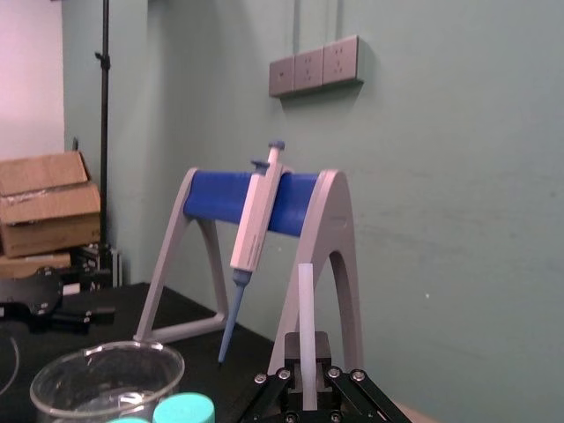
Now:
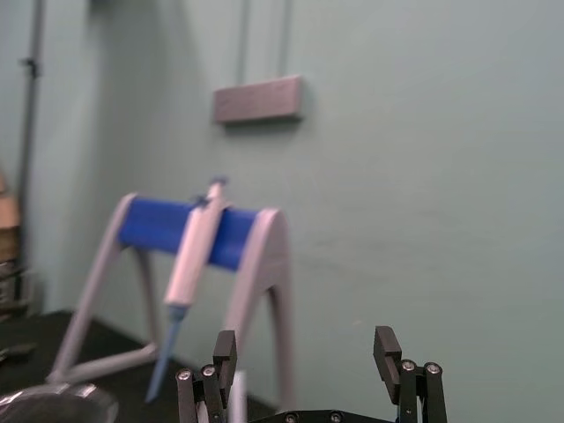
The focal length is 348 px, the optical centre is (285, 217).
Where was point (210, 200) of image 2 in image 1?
[268, 165]
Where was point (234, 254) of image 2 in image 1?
[296, 219]
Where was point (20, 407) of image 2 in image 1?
[107, 356]
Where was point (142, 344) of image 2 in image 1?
[212, 313]
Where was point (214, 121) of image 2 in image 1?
[271, 94]
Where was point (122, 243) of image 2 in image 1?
[188, 216]
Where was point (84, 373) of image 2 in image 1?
[162, 336]
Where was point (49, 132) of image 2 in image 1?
[122, 122]
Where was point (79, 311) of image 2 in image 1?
[154, 279]
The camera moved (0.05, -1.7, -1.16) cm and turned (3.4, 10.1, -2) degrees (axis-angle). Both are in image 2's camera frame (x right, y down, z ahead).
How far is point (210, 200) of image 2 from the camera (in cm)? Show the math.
In image 1: (268, 165)
Lens distortion: small
With the camera's turn undone = (268, 165) rotated by (-3.4, -10.1, 2) degrees = (207, 183)
Shift in y = 183 − 200 = -17 px
Pixels from centre = 183 − 217 = -34 px
Depth = (focal length × move down − pixels from centre × move ahead) / shift = (348 × (-1.7) − (-34) × (-1.16)) / (-17) = (-591.6 − 39.44) / (-17) = -631.04 / (-17) = 37.1 cm
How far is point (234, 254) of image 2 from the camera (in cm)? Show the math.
In image 1: (296, 219)
Lens distortion: small
With the camera's turn undone = (296, 219) rotated by (-3.4, -10.1, 2) degrees = (234, 239)
Shift in y = 239 − 254 = -15 px
Pixels from centre = 239 − 217 = 22 px
Depth = (focal length × move down − pixels from centre × move ahead) / shift = (348 × (-1.7) − 22 × (-1.16)) / (-15) = (-591.6 − (-25.52)) / (-15) = -566.08 / (-15) = 37.7 cm
